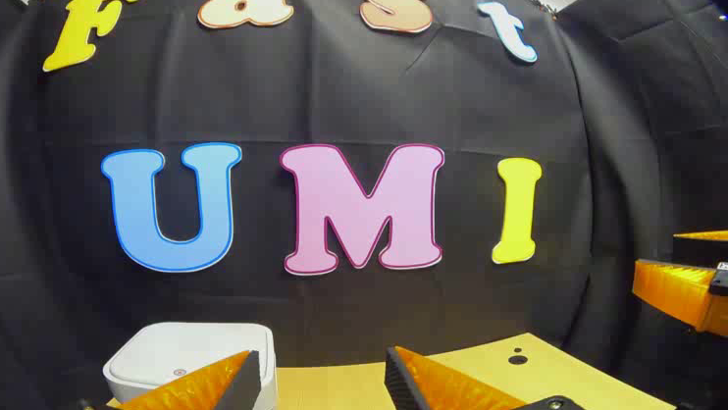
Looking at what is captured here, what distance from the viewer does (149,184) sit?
1.856 ft

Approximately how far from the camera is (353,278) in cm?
68.7

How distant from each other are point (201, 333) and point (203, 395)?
14.56 inches

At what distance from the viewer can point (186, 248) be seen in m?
0.601

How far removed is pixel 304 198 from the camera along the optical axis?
2.136 ft

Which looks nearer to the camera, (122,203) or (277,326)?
(122,203)

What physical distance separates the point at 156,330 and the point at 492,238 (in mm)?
746

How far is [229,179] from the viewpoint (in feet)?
2.036

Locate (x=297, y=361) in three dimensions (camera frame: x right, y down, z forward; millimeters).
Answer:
(-153, 448, 687)

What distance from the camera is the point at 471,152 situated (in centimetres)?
72.3

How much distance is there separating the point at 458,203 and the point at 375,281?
282 mm

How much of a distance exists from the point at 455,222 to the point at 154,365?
0.667 m

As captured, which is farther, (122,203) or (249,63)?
(249,63)

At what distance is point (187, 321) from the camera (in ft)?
2.023

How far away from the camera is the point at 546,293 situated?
0.796 m

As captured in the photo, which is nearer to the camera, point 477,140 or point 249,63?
point 249,63

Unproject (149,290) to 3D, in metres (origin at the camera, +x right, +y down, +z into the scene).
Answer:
(-0.499, 0.234, 0.590)

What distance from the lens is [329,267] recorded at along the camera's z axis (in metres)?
0.668

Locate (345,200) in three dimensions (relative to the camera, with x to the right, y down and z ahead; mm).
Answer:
(-38, -11, 665)

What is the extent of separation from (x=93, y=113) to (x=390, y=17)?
0.802 meters

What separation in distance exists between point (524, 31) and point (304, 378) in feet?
4.313
